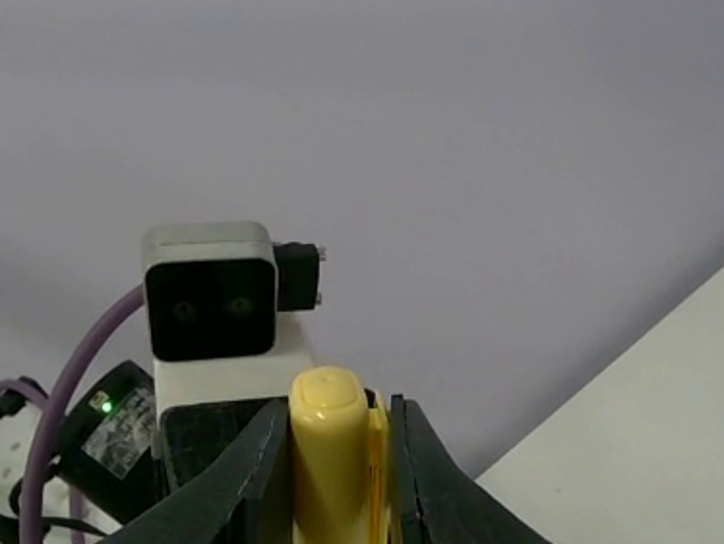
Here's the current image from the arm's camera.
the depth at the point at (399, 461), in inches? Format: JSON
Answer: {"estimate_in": 4.3}
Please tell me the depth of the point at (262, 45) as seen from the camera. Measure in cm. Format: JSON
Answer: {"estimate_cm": 65.3}
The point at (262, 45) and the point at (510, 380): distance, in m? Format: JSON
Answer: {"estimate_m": 0.384}
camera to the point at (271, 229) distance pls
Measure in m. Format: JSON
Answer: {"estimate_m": 0.692}
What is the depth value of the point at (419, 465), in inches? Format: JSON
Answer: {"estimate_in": 4.2}
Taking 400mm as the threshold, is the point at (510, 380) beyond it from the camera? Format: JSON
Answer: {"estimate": true}
